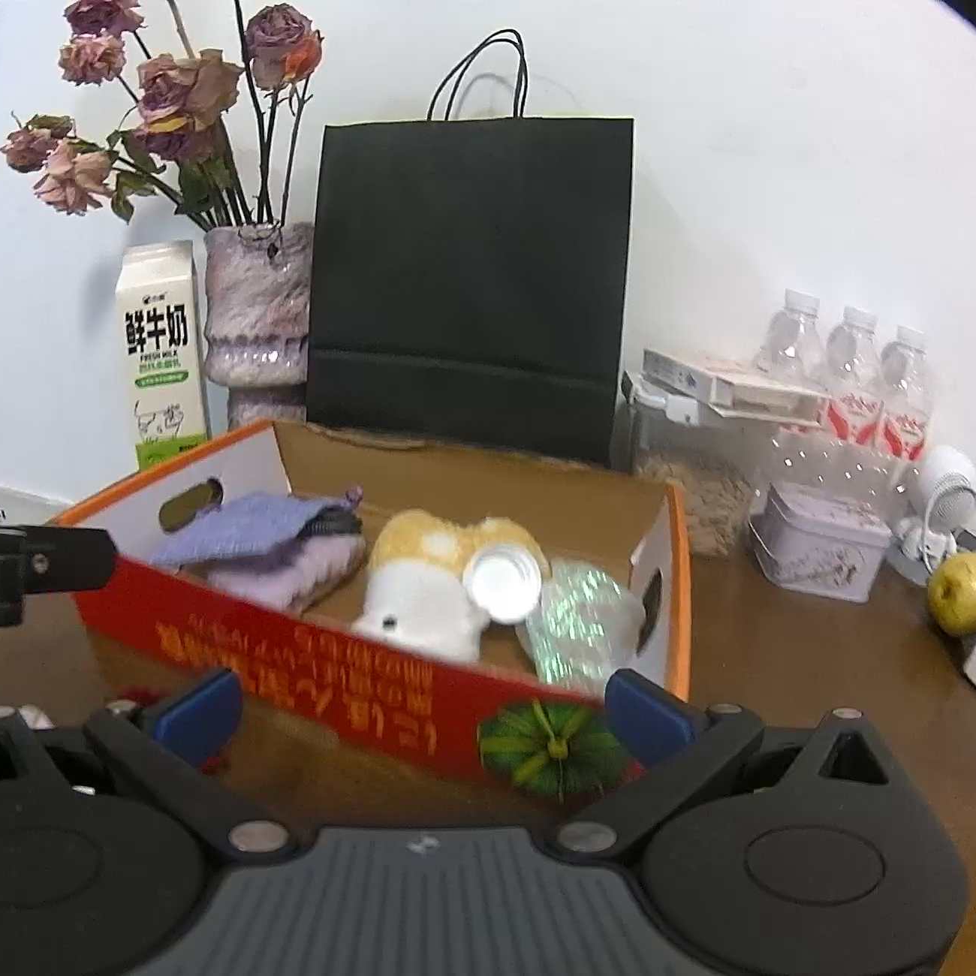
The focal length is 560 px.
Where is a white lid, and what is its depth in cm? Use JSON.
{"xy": [500, 577], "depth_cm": 27.9}
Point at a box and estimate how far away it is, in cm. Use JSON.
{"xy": [158, 286], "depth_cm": 40.6}
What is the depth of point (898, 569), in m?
0.388
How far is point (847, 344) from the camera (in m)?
0.363
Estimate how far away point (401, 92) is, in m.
0.404
